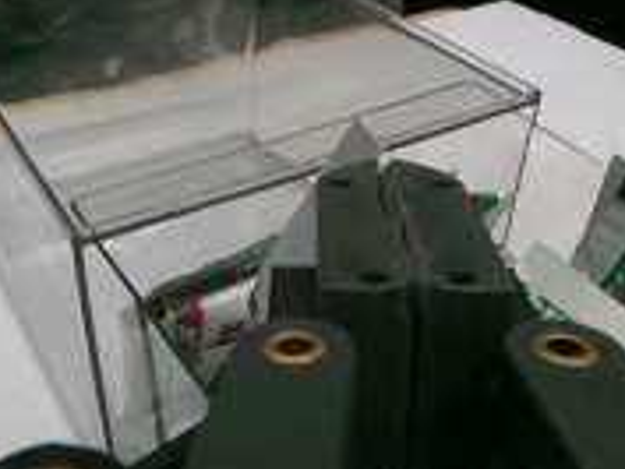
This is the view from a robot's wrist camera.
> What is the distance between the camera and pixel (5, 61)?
The depth is 0.319m.
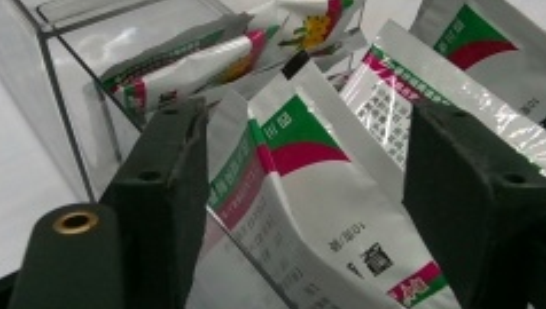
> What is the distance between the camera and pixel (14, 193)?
The depth is 0.237m.
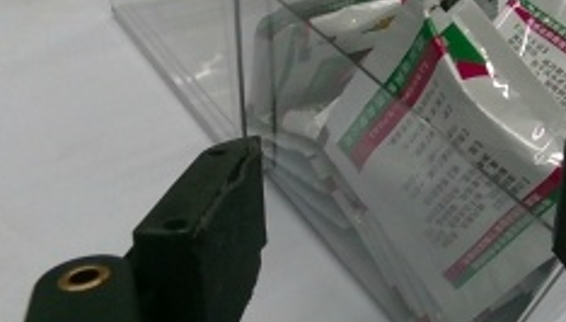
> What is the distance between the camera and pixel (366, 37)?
The depth is 0.210m.
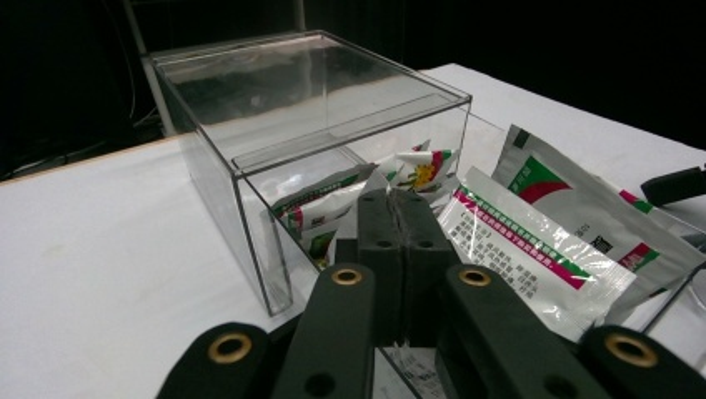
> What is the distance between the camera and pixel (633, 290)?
The depth is 0.153m.
